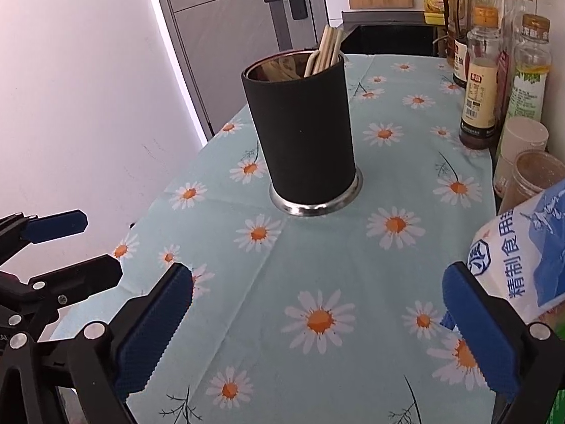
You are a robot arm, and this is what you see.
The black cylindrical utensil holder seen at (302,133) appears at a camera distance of 30 cm.
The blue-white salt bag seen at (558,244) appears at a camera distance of 17 cm.
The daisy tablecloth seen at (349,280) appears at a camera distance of 29 cm.
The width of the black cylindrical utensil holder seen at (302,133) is 10 cm.
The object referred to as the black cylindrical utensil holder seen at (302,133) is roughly 19 cm long.
